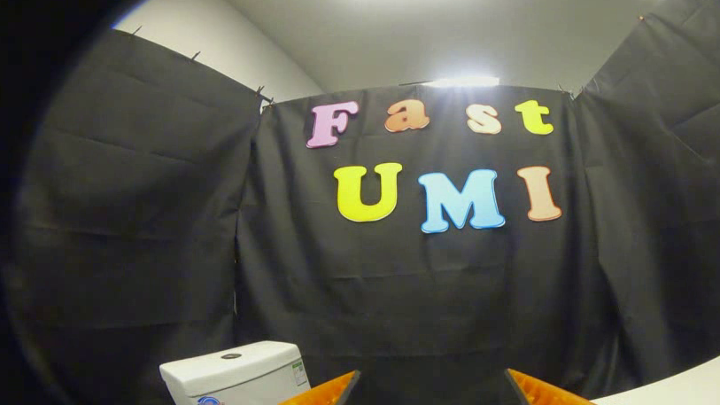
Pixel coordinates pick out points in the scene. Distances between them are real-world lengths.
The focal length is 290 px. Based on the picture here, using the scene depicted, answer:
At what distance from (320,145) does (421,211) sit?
2.325 feet

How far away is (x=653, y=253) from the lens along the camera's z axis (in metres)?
0.55

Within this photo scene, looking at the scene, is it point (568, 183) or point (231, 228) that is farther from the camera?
point (231, 228)

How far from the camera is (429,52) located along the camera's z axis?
2683 millimetres

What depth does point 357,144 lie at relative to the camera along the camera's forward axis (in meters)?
1.48

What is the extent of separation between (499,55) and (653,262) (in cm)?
278.7

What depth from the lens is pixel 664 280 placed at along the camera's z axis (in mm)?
472

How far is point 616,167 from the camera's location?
808 mm

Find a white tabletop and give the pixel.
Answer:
(716,398)

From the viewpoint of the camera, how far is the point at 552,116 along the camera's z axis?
126.1 cm

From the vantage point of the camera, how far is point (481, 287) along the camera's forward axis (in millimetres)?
954

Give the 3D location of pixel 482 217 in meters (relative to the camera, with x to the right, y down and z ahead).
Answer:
(0.487, 0.061, 1.091)

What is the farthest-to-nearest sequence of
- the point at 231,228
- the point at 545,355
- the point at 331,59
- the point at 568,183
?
the point at 331,59 > the point at 231,228 > the point at 568,183 > the point at 545,355

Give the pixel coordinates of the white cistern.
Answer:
(234,379)

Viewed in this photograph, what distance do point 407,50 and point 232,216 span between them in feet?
8.44

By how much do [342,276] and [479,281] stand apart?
1.779 feet

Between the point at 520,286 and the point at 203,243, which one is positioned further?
the point at 203,243

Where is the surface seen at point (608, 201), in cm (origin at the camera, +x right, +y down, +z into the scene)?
(93.9, -5.4, 82.4)

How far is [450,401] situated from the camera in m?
0.79
